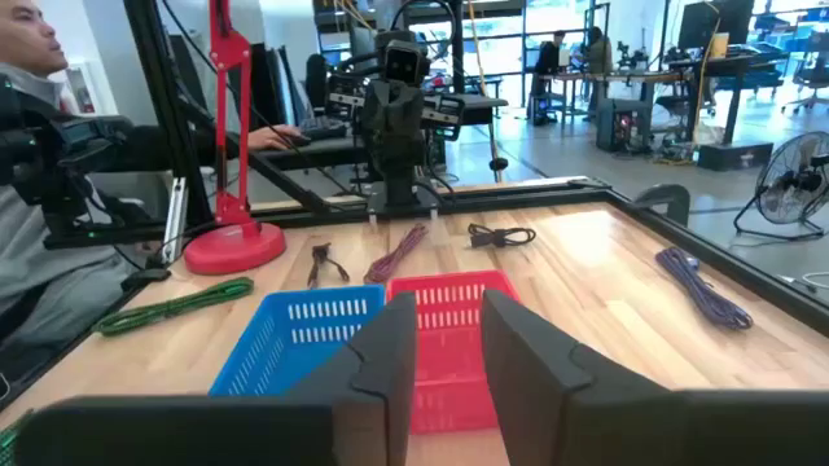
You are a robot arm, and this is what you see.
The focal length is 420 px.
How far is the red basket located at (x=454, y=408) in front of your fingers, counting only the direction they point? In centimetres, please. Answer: 13.4 centimetres.
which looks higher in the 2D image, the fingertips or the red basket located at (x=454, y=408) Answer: The fingertips.
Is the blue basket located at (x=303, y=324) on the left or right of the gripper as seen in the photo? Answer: Left.
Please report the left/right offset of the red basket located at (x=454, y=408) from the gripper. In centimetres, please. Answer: Right: 1.9 centimetres.
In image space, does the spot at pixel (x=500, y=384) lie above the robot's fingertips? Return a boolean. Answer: False.
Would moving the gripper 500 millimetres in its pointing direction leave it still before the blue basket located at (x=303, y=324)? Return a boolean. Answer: False
